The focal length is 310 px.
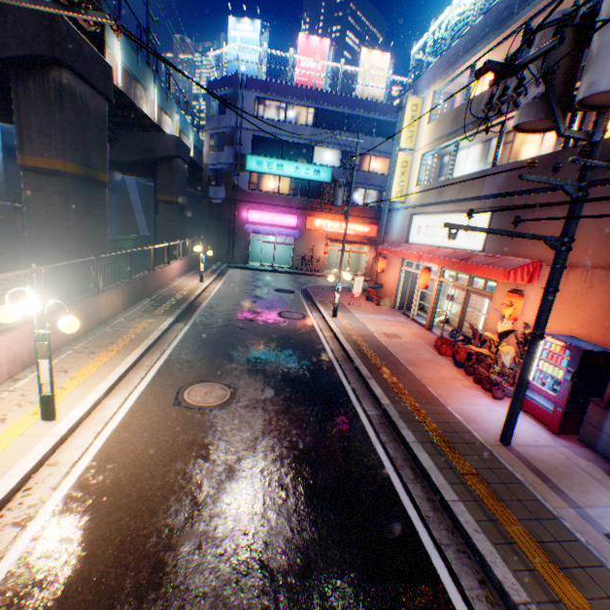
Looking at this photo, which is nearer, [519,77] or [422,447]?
[519,77]

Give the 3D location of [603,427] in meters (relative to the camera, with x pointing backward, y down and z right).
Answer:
(-6.44, 2.56, 6.22)

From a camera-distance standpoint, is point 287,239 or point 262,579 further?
point 287,239

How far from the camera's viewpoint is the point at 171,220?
23.9 m

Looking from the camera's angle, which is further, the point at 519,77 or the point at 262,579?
the point at 519,77

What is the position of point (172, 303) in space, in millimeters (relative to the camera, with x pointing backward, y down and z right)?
(-13801, -69, -5874)

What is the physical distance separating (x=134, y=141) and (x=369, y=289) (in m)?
19.2

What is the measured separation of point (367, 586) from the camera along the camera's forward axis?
3724mm

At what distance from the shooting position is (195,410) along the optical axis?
22.1ft

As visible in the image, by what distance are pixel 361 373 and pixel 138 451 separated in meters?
5.87

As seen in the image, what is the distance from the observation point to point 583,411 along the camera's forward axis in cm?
695

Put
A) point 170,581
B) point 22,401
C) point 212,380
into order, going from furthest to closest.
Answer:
point 212,380 > point 22,401 > point 170,581

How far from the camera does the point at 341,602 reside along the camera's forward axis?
11.6 ft

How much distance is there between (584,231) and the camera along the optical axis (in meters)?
7.86

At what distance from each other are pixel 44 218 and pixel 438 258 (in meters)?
14.3

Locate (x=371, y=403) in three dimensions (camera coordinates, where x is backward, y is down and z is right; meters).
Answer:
(-7.82, 2.48, 1.67)

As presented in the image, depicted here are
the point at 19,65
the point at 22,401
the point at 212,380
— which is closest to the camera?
the point at 22,401

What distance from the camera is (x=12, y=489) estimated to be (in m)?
4.22

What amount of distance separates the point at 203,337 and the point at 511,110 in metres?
10.00

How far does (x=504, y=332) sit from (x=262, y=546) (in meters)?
7.88

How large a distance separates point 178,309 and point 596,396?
1346 cm

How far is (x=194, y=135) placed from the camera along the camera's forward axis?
29.8 metres

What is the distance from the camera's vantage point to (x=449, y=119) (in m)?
13.9
